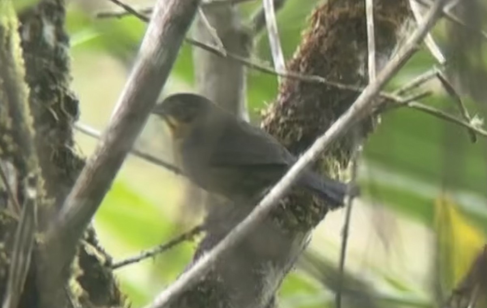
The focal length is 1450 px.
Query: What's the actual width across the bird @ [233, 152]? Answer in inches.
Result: 2.2 in.
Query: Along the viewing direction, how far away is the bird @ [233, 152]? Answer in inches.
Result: 42.6 in.
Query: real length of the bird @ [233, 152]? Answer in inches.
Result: 5.9 in.
